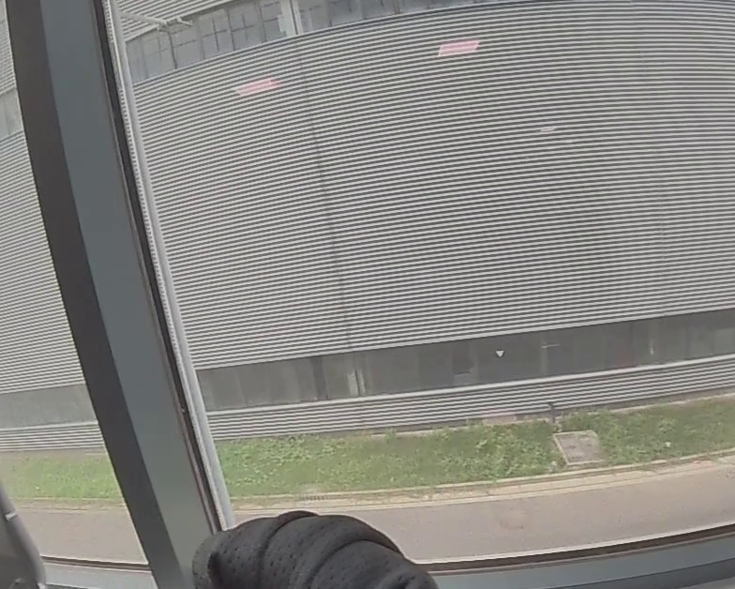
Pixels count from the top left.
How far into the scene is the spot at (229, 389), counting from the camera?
80.1 centimeters
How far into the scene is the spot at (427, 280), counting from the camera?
75.1 centimeters
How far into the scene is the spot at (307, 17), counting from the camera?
68.2 centimeters
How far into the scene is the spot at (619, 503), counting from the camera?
79.9 centimeters
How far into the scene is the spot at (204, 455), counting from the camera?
82.8 centimeters
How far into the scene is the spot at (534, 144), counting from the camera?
70.7 centimeters
